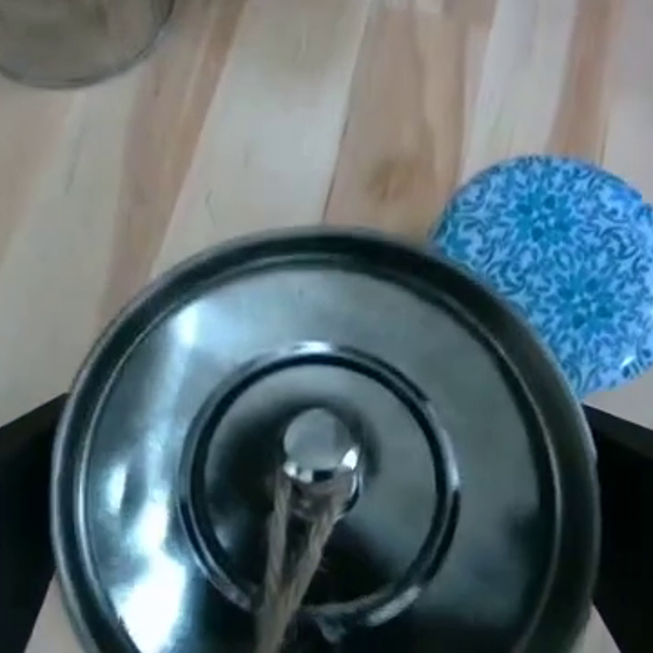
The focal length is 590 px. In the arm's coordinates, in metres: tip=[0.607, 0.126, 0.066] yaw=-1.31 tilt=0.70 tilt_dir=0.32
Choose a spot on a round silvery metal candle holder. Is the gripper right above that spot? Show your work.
Round silvery metal candle holder: pixel (318, 452)
Spot straight below the gripper: (319, 424)
Offset right in the picture: about -0.002 m
Offset up in the picture: about -0.010 m
Picture right, in the arm's axes = (cos(yaw), sin(yaw)) = (cos(-1.31), sin(-1.31)) = (0.258, -0.966)
Picture up, in the arm's axes = (-sin(yaw), cos(yaw)) = (0.966, 0.258)
Move = offset right * picture right + offset up * picture up = -0.002 * (0.258, -0.966) + (-0.010) * (0.966, 0.258) = (-0.010, -0.001) m
Goal = tip + move = (0.607, 0.126) + (-0.010, -0.001) = (0.597, 0.125) m
Distance to move = sqrt((-0.010)^2 + (-0.001)^2) = 0.010 m
Lined up (within 0.02 m)? 0.010 < 0.02, so yes
